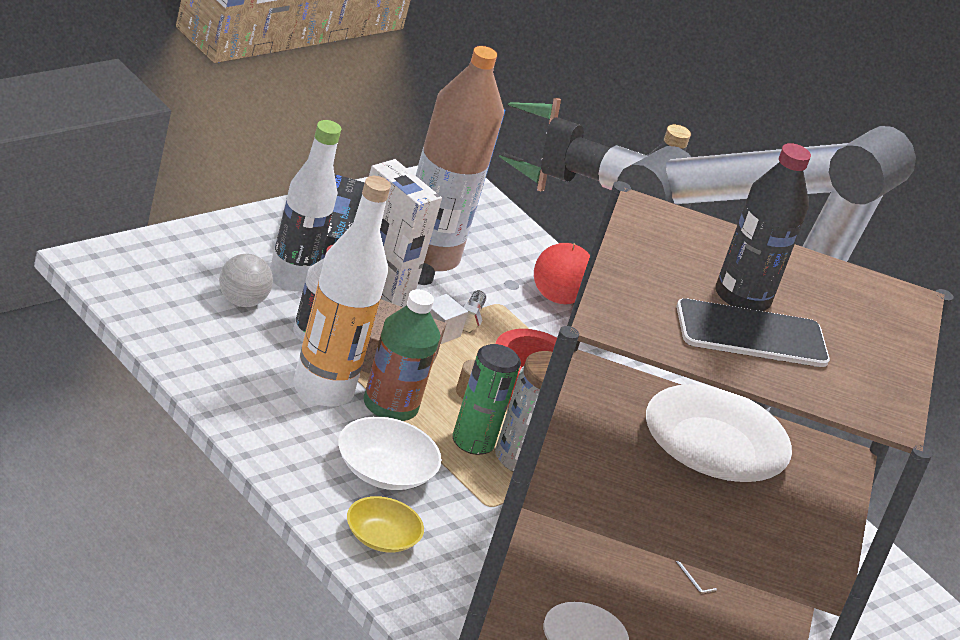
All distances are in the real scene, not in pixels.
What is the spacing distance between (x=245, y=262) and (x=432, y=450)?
356 mm

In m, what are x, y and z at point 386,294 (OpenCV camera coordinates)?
(-0.118, -0.032, 3.318)

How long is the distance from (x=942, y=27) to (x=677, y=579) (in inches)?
137.09

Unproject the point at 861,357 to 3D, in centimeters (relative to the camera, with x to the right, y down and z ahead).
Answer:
(39.1, 3.8, 269.6)

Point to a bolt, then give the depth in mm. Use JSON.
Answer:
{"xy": [474, 310], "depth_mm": 3339}

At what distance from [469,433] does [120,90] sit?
1.536 m

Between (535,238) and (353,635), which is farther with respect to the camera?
(353,635)

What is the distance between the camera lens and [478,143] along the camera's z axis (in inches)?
131.46

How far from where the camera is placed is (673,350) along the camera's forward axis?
2.622 metres

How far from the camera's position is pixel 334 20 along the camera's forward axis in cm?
545.7

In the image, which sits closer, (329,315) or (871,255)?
(329,315)

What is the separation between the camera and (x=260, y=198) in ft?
16.265

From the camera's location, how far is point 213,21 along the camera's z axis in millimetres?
5277

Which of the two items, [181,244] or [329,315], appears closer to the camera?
[329,315]

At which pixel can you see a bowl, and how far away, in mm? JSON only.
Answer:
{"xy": [389, 453], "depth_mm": 3110}

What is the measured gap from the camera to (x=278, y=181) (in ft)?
16.469

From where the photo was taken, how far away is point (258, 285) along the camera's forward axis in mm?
3243

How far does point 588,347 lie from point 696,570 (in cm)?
43.2

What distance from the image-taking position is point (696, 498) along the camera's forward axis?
110.48 inches
